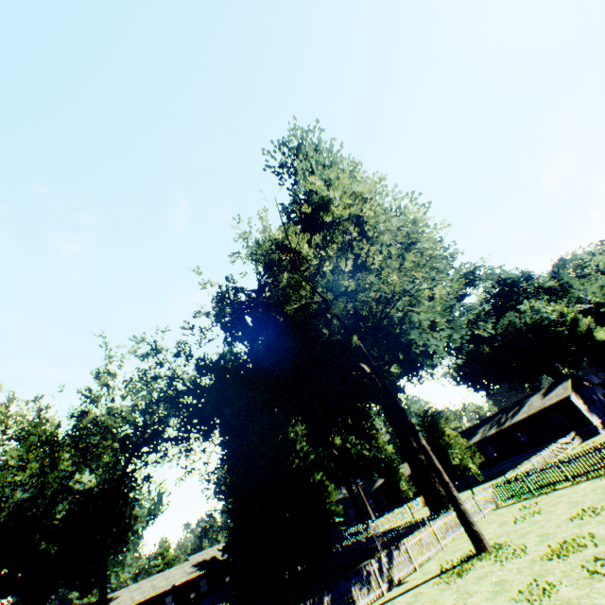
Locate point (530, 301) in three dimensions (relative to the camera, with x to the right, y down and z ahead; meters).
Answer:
(39.74, -0.25, 52.66)

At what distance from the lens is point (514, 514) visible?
17.1 metres

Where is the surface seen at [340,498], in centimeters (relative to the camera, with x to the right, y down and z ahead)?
(972, 4981, 7681)

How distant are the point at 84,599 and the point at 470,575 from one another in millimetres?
95226

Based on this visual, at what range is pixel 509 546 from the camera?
12664 mm

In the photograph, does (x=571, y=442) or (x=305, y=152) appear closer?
(x=305, y=152)

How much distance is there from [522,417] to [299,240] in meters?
39.0

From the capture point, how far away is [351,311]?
19.9m

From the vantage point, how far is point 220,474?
77688mm

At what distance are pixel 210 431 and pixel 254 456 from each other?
3.86 metres

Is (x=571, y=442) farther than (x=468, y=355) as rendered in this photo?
No

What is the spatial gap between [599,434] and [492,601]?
119 ft

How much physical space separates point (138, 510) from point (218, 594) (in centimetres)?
2034

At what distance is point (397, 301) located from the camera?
725 inches

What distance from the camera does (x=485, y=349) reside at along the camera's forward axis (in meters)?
50.6

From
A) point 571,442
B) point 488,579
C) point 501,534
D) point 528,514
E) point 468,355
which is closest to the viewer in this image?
point 488,579

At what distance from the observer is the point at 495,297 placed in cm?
5972

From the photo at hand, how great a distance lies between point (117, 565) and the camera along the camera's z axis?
40844 millimetres

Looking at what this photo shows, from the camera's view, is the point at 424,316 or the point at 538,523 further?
the point at 424,316

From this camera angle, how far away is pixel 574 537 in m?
10.6

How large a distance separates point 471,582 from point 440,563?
13.8ft

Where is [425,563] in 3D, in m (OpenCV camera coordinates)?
(6.45, 13.66, 15.80)

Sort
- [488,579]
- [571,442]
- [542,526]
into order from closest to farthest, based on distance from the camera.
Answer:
[488,579] → [542,526] → [571,442]
